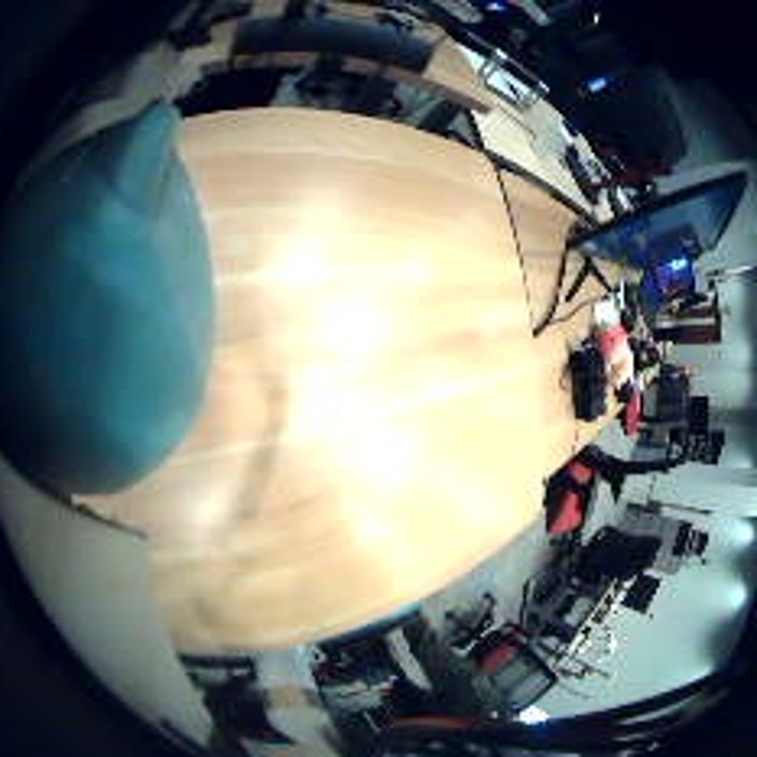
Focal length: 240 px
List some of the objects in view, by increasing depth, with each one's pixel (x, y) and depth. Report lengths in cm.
1. wooden desk: [381, 414], 27.1 cm
2. black electronic device: [586, 368], 52.4 cm
3. red office chair: [566, 495], 92.1 cm

